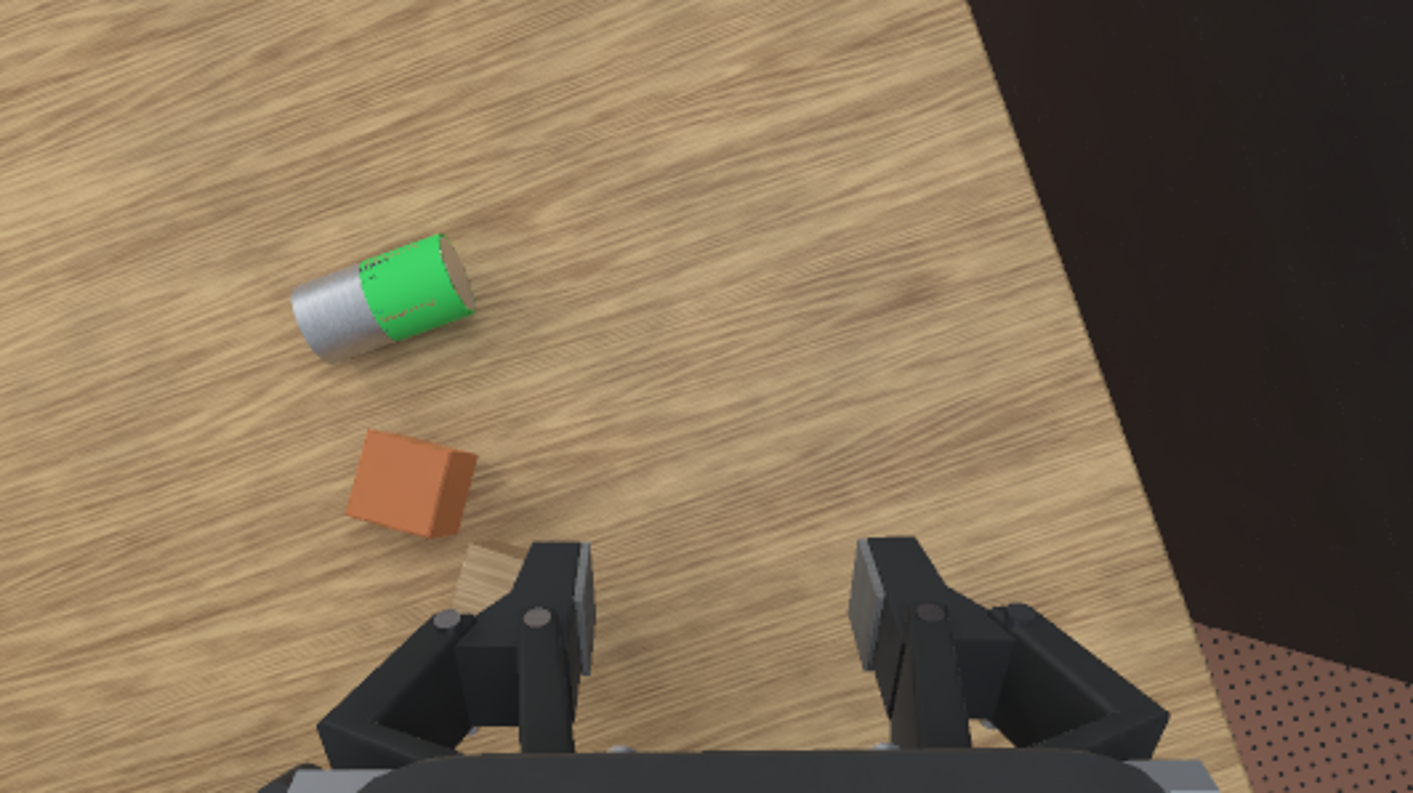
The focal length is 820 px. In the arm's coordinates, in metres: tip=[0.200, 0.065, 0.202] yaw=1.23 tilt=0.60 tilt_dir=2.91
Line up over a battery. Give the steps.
Battery: at (384, 299)
Going straight down, the gripper lands at: (727, 533)
Gap right in the image ≈ -0.127 m
Gap up in the image ≈ 0.090 m
Image right, in the arm's axes = (cos(yaw), sin(yaw)) = (cos(1.23), sin(1.23)) = (0.334, 0.942)
Image up, in the arm's axes = (-sin(yaw), cos(yaw)) = (-0.942, 0.334)
Move = gap right × image right + gap up × image up = -0.127 × (0.334, 0.942) + 0.090 × (-0.942, 0.334) = (-0.127, -0.090) m
New position = tip + move = (0.200, 0.065) + (-0.127, -0.090) = (0.073, -0.025) m
Length of the move = √((-0.127)² + (-0.090)²) = 0.156 m
Lined up to begin with (within 0.02 m)? 0.156 ≥ 0.02, so no
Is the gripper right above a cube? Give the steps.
Cube: at (411, 485)
Going straight down, the gripper lands at: (727, 533)
Gap right in the image ≈ -0.116 m
Gap up in the image ≈ 0.020 m
Image right, in the arm's axes = (cos(yaw), sin(yaw)) = (cos(1.23), sin(1.23)) = (0.334, 0.942)
Image up, in the arm's axes = (-sin(yaw), cos(yaw)) = (-0.942, 0.334)
Move = gap right × image right + gap up × image up = -0.116 × (0.334, 0.942) + 0.020 × (-0.942, 0.334) = (-0.058, -0.103) m
New position = tip + move = (0.200, 0.065) + (-0.058, -0.103) = (0.142, -0.038) m
Length of the move = √((-0.058)² + (-0.103)²) = 0.118 m
Lined up (within 0.02 m)? 0.118 ≥ 0.02, so no
